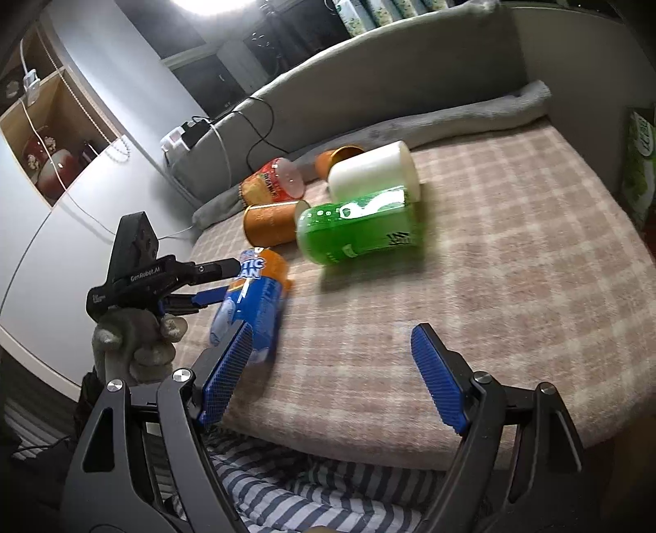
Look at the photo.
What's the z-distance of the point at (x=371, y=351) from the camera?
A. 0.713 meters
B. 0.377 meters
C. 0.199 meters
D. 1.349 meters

C

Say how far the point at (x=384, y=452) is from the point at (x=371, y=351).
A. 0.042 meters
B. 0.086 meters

B

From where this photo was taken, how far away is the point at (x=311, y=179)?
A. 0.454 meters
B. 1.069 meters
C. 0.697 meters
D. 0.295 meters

A

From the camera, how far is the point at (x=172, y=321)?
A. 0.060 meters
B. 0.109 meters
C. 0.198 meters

C

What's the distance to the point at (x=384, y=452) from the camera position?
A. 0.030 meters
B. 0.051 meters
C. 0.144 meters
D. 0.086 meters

C

